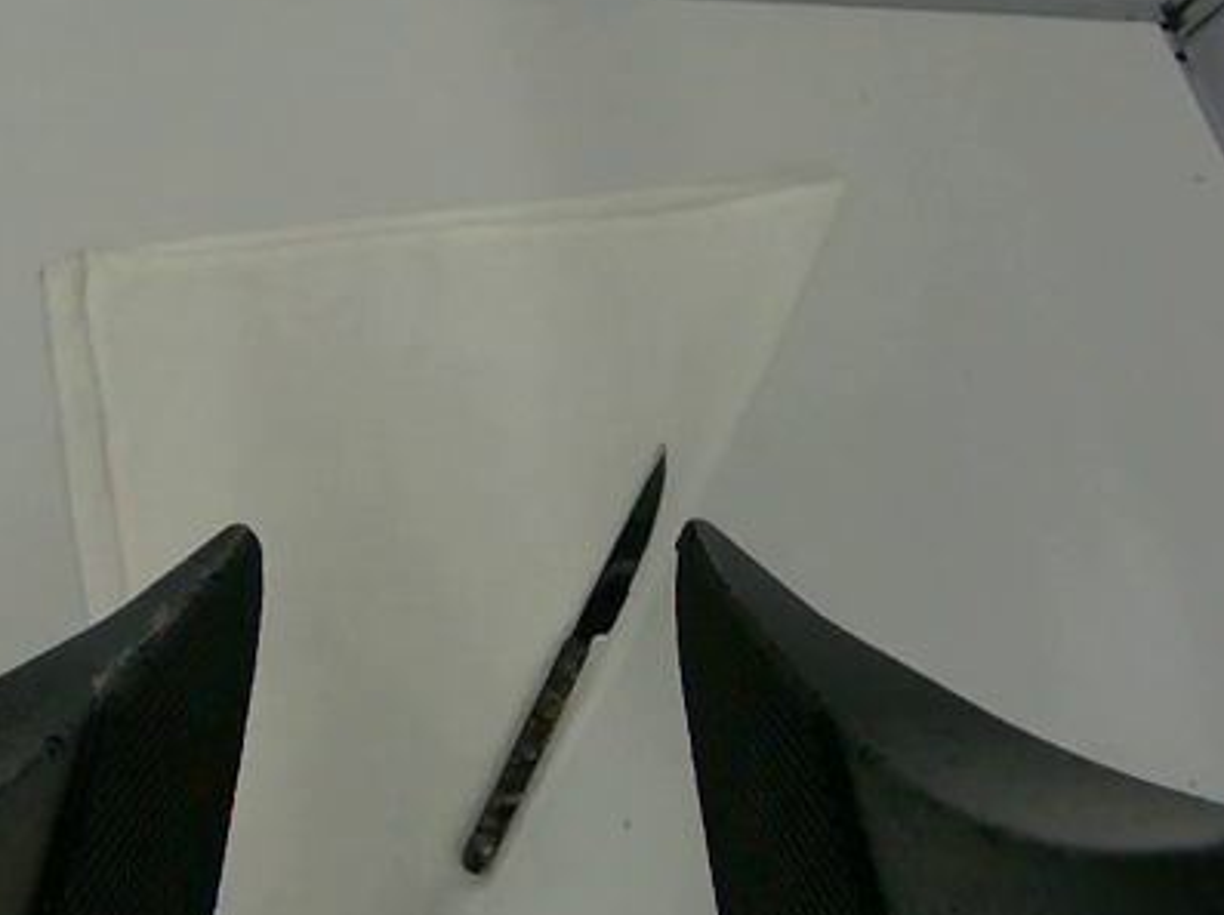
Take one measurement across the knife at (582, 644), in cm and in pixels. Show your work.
Actual span: about 21.1 cm
Endpoints: (469, 871), (665, 480)
Span in pixels = sqrt((665 - 469)^2 + (871 - 480)^2) = 437 px
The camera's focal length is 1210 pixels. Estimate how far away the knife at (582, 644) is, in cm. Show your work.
Distance = focal length * actual span / span in pixels = 1210 * 21.1 / 437 = 58.4 cm
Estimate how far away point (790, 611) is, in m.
0.090
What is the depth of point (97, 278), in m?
0.599
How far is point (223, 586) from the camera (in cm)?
13.5
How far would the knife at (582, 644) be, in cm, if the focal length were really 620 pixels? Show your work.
Distance = focal length * actual span / span in pixels = 620 * 21.1 / 437 = 29.9 cm
